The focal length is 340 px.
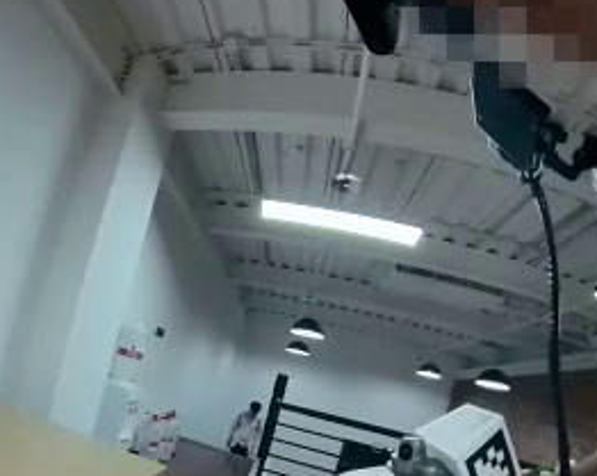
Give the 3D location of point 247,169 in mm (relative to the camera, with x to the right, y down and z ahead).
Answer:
(-432, -616, 3200)

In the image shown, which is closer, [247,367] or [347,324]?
[247,367]

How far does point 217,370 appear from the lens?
4.542 m

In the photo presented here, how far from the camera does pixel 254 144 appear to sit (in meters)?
2.918

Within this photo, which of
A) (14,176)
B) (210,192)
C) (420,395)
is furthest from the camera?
(420,395)

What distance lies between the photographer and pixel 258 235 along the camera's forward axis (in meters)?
3.849

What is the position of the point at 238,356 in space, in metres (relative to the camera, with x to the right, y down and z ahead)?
(-0.791, 1.675, 4.758)

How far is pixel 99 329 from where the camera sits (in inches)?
64.71

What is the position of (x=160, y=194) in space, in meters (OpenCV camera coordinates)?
(-1.141, -0.415, 2.883)

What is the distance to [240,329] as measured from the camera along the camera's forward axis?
490.0cm

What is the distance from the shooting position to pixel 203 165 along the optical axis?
3.210 meters

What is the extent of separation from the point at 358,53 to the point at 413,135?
20.85 inches

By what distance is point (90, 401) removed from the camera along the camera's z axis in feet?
5.127

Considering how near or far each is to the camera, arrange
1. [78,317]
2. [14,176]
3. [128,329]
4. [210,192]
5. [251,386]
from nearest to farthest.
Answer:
1. [14,176]
2. [78,317]
3. [128,329]
4. [210,192]
5. [251,386]

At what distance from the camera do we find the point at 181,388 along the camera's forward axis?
12.634 feet

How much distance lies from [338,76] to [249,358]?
3.784 meters

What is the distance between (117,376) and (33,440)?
1.480 meters

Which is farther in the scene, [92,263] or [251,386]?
[251,386]

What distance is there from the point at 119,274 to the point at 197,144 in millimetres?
1510

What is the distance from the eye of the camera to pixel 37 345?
52.50 inches

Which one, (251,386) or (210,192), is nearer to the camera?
(210,192)

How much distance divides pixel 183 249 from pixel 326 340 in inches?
109.84

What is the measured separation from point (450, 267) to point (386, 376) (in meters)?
2.216
